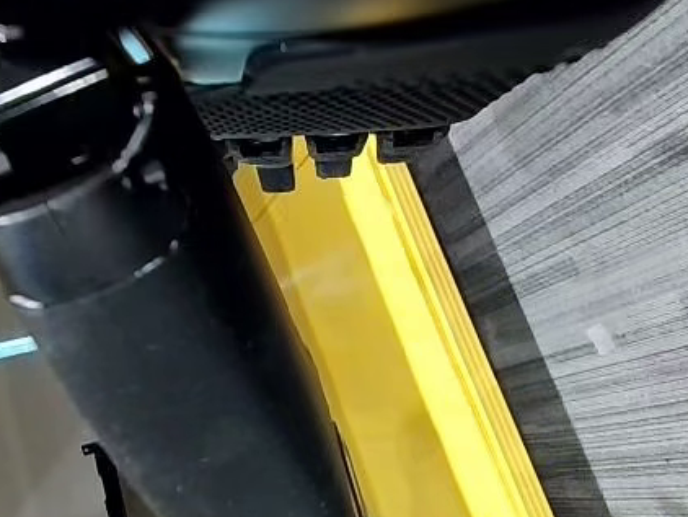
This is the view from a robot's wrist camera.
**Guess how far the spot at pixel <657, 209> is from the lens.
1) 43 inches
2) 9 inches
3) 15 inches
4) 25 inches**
4)

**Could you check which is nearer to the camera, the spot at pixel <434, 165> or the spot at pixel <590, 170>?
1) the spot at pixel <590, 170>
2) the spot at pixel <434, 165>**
1)

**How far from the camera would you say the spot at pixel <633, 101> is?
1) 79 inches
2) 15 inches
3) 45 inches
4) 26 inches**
4)

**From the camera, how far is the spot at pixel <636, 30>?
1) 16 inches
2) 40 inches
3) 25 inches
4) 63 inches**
3)

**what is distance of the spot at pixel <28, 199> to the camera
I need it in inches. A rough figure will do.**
2 inches

